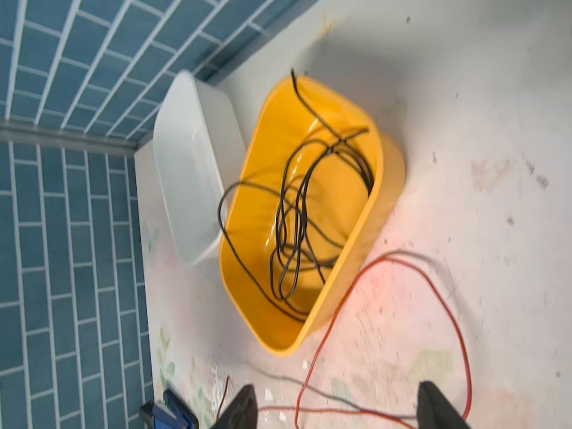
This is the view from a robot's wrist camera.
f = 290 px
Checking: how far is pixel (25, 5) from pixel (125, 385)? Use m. Just about 0.743 m.
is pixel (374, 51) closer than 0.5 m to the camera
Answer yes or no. Yes.
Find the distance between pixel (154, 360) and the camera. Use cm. Its depth is about 75.5 cm.
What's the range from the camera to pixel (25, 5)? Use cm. Somewhere near 41.5 cm.
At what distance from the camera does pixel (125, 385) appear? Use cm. Estimated at 78.3 cm.
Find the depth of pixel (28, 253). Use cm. Its depth is about 71.9 cm.
